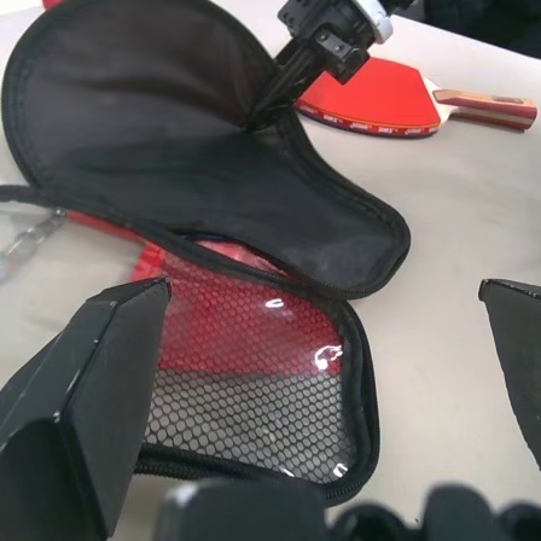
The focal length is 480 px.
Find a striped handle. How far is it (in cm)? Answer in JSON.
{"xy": [512, 112], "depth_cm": 43.4}
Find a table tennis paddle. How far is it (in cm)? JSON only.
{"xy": [389, 99], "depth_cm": 42.8}
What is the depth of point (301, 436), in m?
0.19
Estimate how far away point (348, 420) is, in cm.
20.0
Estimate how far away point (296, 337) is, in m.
0.23
